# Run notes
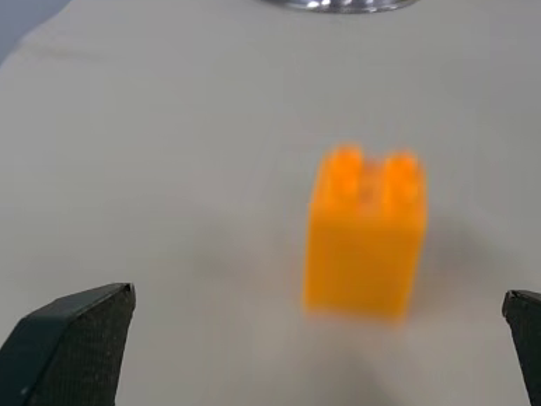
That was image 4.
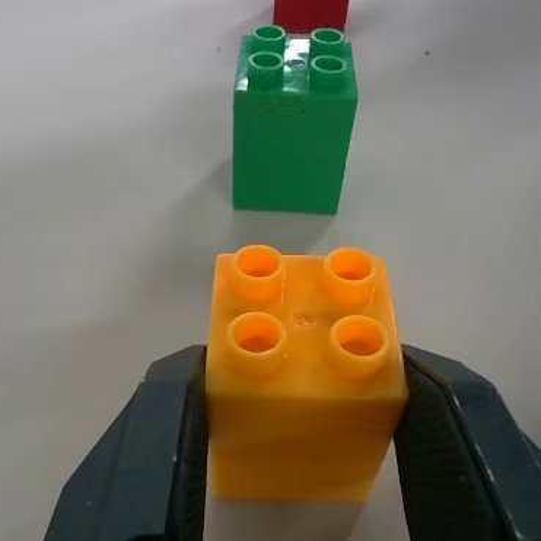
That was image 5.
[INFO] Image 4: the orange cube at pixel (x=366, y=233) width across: 3.4 cm
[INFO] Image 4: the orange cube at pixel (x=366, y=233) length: 4.9 cm
